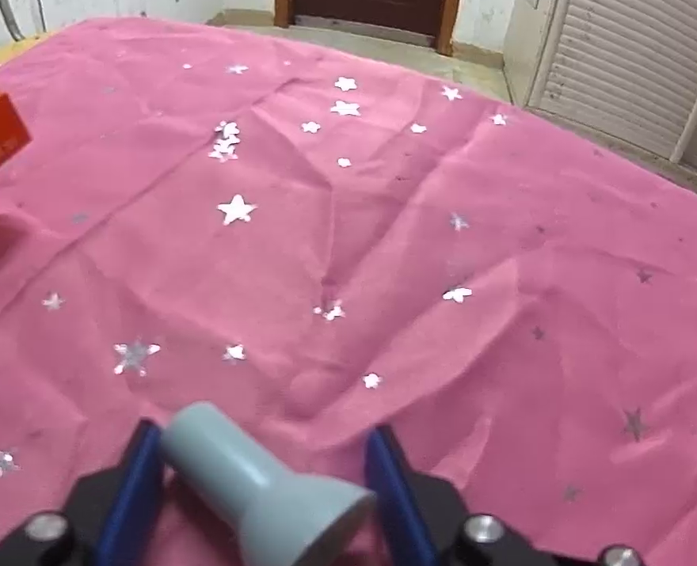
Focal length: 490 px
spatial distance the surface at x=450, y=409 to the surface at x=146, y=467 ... 8.6 cm
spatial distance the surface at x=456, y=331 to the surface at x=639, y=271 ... 10.7 cm
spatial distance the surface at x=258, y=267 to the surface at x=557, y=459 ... 11.5 cm
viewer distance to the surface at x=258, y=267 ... 16.3 cm
